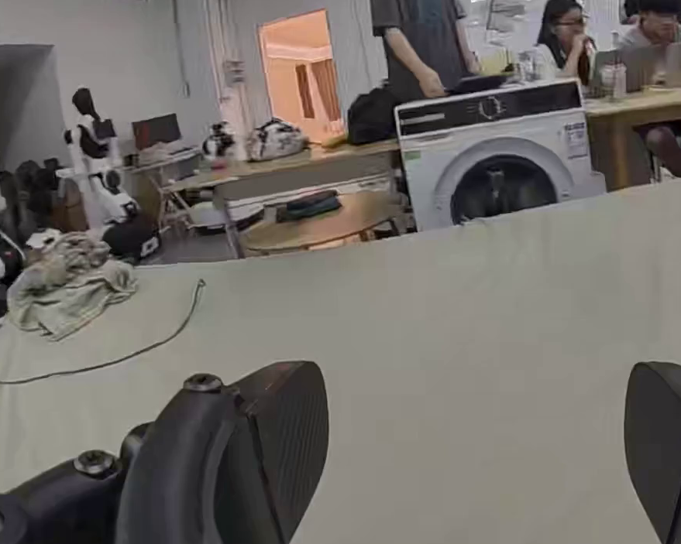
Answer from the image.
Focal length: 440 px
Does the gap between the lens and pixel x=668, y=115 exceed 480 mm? yes
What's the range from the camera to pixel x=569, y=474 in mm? 298 mm
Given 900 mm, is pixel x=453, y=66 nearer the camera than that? no
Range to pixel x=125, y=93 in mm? 5040 mm
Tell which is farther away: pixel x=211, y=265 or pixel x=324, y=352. pixel x=211, y=265
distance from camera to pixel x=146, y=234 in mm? 3748 mm
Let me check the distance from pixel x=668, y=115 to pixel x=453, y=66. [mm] 994 mm
